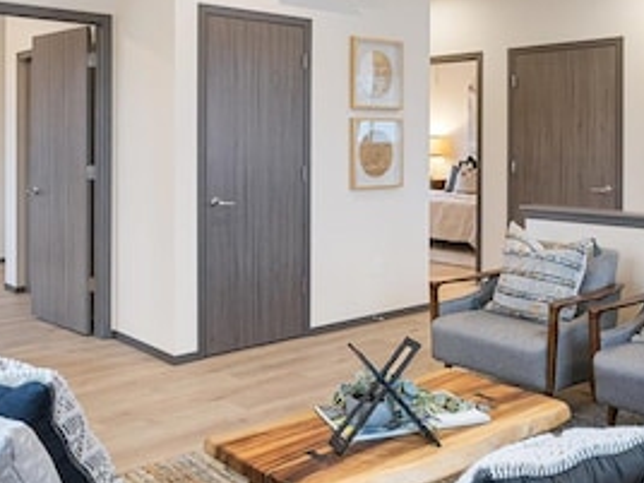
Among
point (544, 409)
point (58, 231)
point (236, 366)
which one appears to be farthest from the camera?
point (58, 231)

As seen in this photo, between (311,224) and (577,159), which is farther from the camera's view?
(577,159)

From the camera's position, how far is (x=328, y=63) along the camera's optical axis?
4.99 metres

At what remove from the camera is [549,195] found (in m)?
6.26

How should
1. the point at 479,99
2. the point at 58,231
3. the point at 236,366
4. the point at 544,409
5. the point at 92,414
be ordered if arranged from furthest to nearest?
the point at 479,99
the point at 58,231
the point at 236,366
the point at 92,414
the point at 544,409

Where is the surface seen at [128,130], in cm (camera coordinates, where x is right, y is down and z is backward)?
(-122, -71, -467)

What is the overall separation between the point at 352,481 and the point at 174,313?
8.45ft

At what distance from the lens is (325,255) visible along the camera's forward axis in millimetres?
5175

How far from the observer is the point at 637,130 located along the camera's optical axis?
5.68m

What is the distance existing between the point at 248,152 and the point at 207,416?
1.69 metres

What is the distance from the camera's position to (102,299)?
4.95 meters

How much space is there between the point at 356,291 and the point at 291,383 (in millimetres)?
1346

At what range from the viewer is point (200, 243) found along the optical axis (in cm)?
449

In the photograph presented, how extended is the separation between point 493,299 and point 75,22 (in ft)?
9.91

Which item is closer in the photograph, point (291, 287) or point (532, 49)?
point (291, 287)

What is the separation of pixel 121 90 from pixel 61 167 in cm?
88

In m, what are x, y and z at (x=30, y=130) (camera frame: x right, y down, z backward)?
(-2.27, -0.87, -5.75)

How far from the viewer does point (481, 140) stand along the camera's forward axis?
673 centimetres

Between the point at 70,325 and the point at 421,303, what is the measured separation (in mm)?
2544

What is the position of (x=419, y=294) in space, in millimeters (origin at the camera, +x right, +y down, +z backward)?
(732, 379, -5792)

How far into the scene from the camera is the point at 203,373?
4.31m

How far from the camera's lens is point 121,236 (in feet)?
15.8
